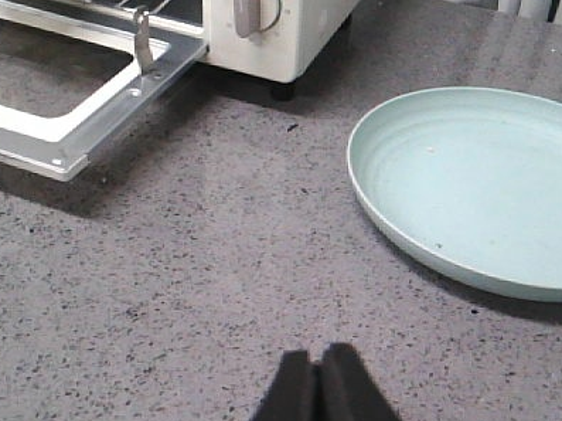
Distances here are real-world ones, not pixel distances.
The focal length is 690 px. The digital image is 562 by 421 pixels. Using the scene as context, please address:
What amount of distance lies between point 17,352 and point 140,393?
5.9 cm

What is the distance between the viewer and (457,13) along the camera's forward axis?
0.660m

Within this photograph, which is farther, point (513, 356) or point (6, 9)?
point (6, 9)

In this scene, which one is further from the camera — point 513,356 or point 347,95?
point 347,95

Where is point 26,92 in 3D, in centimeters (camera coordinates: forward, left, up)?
(48.7, 17.3, 8.0)

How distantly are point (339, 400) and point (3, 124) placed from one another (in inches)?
13.92

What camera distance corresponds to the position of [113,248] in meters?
0.369

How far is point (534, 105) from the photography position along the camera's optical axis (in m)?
0.478

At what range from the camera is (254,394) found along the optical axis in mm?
300

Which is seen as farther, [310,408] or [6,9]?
[6,9]

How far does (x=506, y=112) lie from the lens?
0.483 meters

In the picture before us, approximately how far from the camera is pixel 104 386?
30.1 cm

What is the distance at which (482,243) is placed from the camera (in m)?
0.383

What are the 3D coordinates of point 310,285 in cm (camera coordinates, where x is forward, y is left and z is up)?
(35.5, -1.5, -3.9)

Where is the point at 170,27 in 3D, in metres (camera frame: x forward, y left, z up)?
(0.487, 0.076, 0.126)

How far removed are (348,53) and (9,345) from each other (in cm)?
36.6

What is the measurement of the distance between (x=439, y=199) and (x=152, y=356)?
0.196 metres

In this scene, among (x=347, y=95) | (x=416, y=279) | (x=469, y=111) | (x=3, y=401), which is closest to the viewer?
(x=3, y=401)

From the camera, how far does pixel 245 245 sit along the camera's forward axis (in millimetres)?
377

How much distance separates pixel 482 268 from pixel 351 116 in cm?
16.9

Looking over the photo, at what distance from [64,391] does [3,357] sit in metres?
0.034

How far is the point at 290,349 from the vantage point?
0.321 metres

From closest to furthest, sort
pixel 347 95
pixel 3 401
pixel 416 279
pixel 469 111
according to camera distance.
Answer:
pixel 3 401
pixel 416 279
pixel 469 111
pixel 347 95
